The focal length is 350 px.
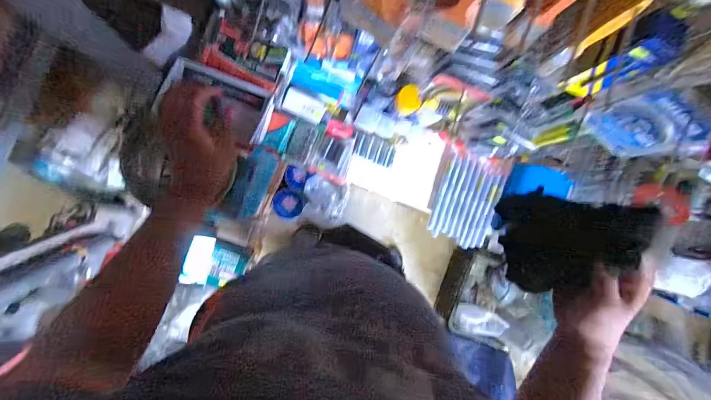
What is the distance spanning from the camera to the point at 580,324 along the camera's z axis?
0.377 meters

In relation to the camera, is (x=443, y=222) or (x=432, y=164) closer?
(x=443, y=222)

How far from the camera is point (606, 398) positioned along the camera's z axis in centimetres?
121.9

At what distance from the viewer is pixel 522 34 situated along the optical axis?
1.631ft

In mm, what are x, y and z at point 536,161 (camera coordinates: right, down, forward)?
(551, -118, 1055)

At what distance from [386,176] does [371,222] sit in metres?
0.210

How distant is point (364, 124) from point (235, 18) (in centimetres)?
42.8

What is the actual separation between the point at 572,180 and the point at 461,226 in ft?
1.116

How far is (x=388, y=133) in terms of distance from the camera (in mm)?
1014

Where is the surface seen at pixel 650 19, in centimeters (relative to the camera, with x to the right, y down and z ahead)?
(40.3, -24.6, 47.2)

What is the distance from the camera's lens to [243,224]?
1016 millimetres

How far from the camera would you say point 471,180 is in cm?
111.0

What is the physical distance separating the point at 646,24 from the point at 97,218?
1.072m

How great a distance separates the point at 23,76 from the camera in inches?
19.58

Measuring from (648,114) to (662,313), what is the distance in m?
1.830

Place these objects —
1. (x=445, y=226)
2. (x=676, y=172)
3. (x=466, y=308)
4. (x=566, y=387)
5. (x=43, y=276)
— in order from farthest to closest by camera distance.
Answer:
(x=466, y=308), (x=445, y=226), (x=676, y=172), (x=43, y=276), (x=566, y=387)

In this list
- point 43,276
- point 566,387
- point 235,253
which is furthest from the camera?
point 235,253

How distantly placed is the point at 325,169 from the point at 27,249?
65.6 cm

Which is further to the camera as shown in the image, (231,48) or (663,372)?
(663,372)

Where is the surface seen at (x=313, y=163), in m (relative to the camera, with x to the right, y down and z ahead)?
(-0.125, -0.106, 1.021)

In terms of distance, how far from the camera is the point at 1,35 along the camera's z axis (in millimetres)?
432

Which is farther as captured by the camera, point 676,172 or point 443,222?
point 443,222

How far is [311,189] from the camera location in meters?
1.257
